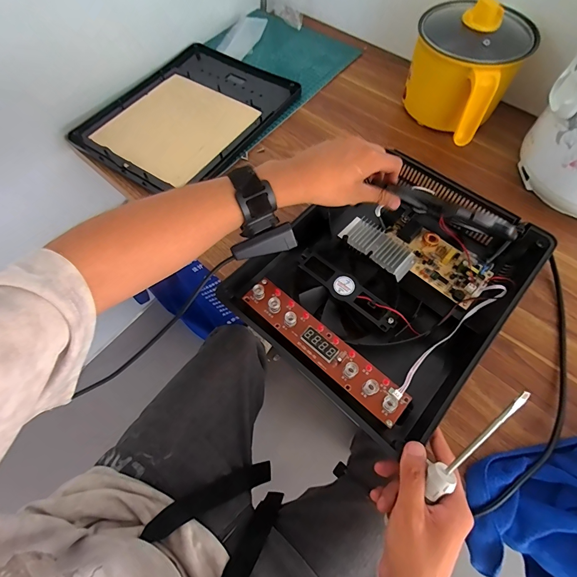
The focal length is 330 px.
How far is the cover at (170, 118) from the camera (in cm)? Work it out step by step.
Endpoints: (68, 139), (301, 88)
True size: about 44.1 cm
Apparent size = sqrt((301 - 68)^2 + (139 - 88)^2) = 239 px
Distance = focal length * true size / apparent size = 330 * 44.1 / 239 = 60.9 cm
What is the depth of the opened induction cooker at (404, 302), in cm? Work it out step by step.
Endpoints: (496, 203), (350, 420)
True size: about 32.8 cm
Apparent size = sqrt((496 - 350)^2 + (420 - 203)^2) = 262 px
Distance = focal length * true size / apparent size = 330 * 32.8 / 262 = 41.3 cm
